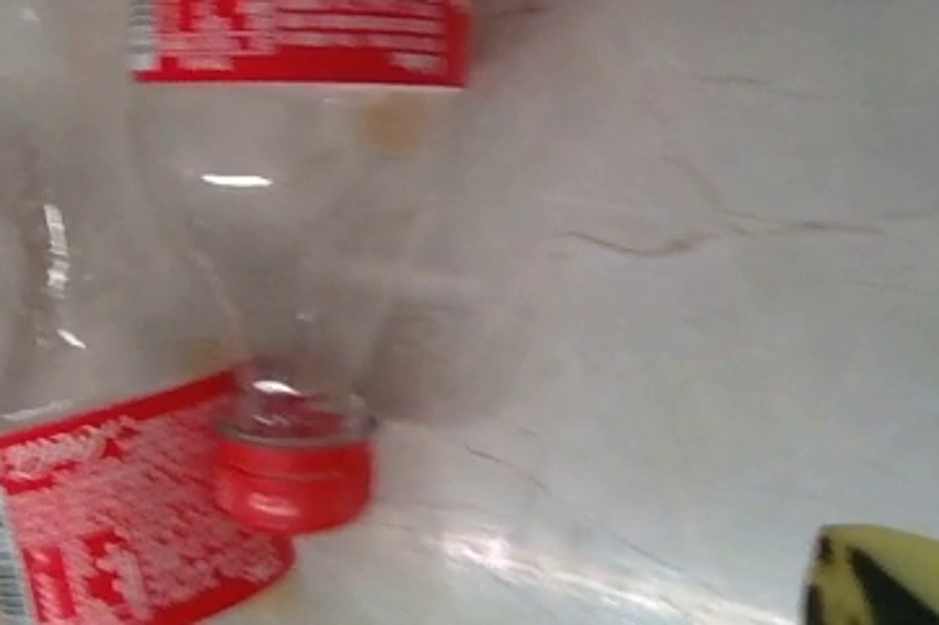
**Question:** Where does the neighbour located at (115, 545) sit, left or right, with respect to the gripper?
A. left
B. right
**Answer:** A

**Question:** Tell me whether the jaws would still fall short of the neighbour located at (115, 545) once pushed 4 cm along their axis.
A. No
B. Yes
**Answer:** B

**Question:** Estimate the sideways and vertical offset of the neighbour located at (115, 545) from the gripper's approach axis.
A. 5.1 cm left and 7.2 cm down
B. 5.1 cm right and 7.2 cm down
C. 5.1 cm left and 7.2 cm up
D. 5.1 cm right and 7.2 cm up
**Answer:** A

